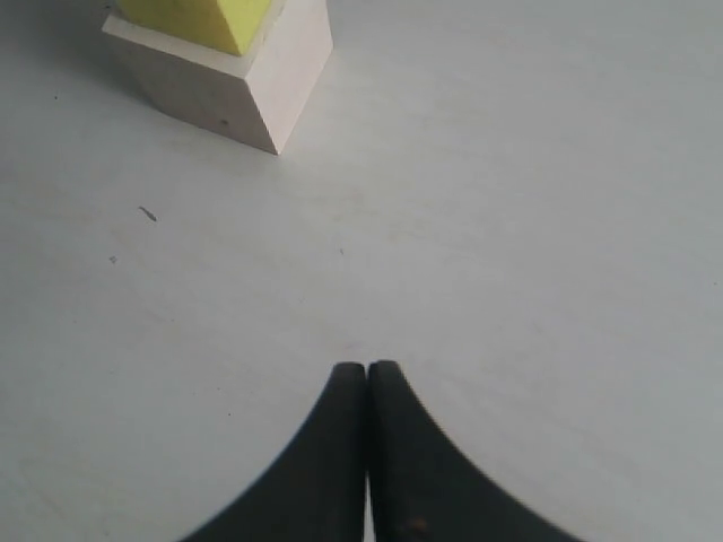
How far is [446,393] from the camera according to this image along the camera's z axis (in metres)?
0.290

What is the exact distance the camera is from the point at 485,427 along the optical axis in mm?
284

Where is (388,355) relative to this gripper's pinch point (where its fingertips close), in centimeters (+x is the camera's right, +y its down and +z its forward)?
(1.3, 2.3, 17.8)

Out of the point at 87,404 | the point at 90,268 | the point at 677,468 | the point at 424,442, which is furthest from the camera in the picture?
the point at 90,268

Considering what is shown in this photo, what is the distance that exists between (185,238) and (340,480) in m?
0.272

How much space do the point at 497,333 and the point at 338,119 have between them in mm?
158

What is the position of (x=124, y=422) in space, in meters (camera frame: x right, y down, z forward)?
(-0.124, 0.091, 0.297)

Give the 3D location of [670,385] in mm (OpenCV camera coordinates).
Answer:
(157, 69, 285)

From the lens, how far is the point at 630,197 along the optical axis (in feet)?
1.032

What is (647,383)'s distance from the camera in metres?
0.286

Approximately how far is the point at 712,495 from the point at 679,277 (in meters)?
0.108

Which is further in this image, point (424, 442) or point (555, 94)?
point (555, 94)

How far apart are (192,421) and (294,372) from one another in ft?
0.192

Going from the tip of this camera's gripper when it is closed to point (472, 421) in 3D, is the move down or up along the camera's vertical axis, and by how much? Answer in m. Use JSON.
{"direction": "down", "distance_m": 0.054}

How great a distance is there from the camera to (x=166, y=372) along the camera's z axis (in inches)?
11.93

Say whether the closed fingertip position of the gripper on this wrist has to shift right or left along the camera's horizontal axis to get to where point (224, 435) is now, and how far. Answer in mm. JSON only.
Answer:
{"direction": "left", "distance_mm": 72}

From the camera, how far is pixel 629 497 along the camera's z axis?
0.890ft

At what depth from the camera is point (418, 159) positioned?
329 millimetres

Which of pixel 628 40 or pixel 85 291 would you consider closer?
pixel 85 291

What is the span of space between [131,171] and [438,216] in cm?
18.7

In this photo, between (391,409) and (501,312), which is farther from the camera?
(501,312)

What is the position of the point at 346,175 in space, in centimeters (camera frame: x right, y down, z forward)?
(-0.8, -4.4, 32.9)

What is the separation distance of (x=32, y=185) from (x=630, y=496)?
1.220 feet

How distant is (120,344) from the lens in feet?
1.013

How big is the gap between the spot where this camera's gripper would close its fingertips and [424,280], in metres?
0.192

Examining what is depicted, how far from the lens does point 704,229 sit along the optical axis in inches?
12.07

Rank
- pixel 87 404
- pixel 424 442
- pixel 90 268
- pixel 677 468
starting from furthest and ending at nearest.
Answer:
pixel 90 268
pixel 87 404
pixel 677 468
pixel 424 442
